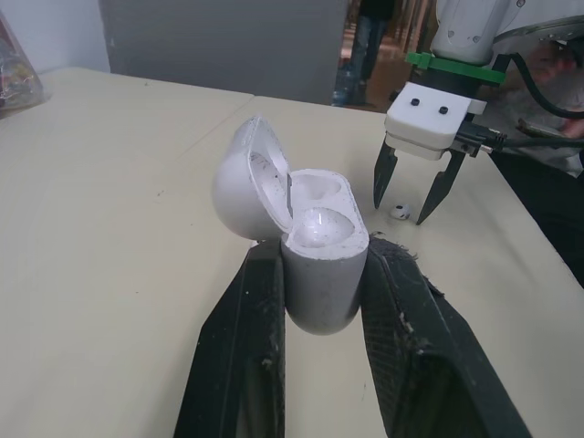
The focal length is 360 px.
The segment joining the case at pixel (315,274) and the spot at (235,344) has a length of 1.0 inches.
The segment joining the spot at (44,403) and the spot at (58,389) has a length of 0.3 inches.
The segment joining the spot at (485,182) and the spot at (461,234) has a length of 5.3 inches.
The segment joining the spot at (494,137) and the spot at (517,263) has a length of 4.9 inches.
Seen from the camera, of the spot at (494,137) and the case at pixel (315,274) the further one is the spot at (494,137).
